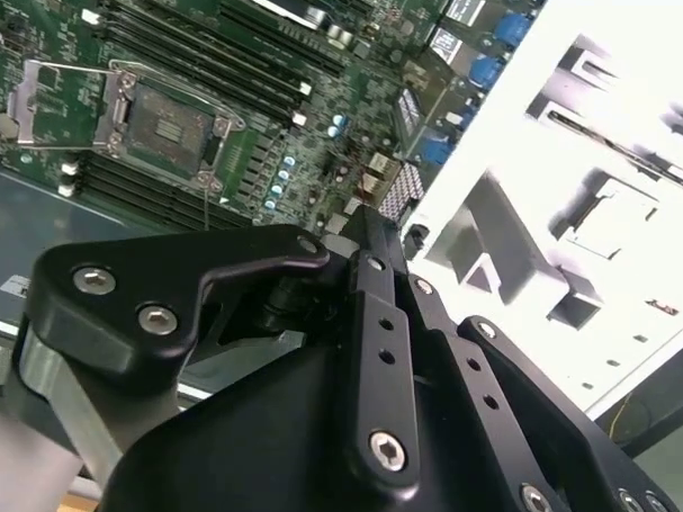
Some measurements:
### Depth of the socket at (167, 123) minus depth of pixel (72, 386)?
0.266 m

### Is pixel (650, 391) or is pixel (520, 136) the farther one from the camera?
pixel (650, 391)

### Tell me the distance from the viewpoint to pixel (32, 257).
0.305 m

### For this image, determine the depth of pixel (611, 144).
0.336 m

